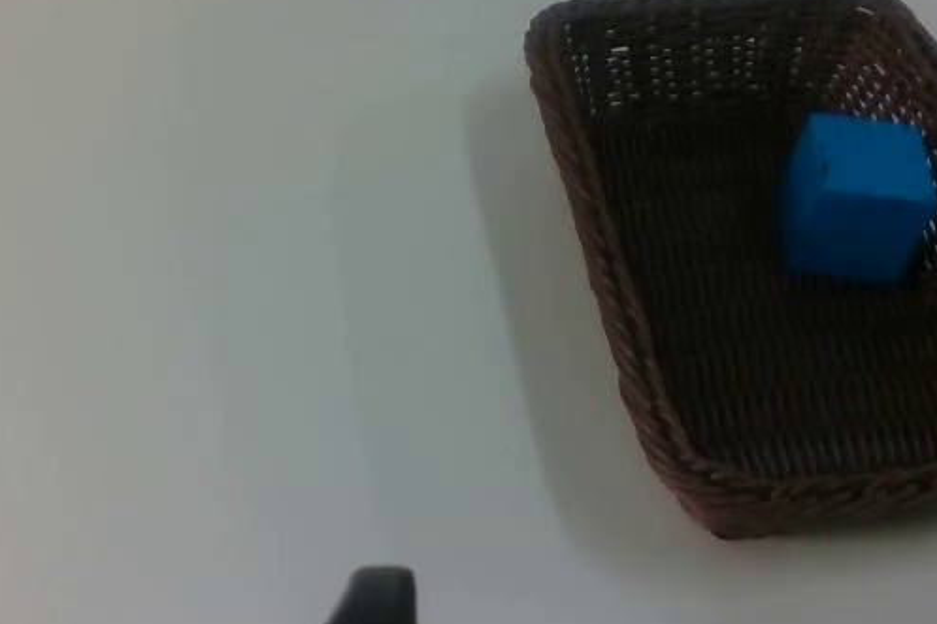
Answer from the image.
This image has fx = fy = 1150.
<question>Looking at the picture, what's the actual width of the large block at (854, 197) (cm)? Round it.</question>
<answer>7 centimeters</answer>
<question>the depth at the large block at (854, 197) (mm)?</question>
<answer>485 millimeters</answer>
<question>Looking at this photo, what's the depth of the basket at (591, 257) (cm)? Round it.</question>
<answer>46 centimeters</answer>
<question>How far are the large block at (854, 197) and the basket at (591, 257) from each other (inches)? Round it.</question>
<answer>5 inches</answer>
